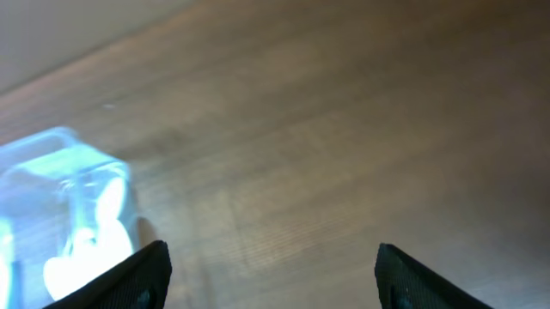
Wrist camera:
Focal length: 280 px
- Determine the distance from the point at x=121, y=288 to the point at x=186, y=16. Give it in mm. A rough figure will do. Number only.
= 431
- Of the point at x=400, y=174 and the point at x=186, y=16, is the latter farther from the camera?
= Yes
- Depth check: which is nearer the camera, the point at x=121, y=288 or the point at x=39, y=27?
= point at x=121, y=288
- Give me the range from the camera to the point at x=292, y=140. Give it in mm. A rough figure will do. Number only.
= 336
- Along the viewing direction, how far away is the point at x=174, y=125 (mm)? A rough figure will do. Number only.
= 368
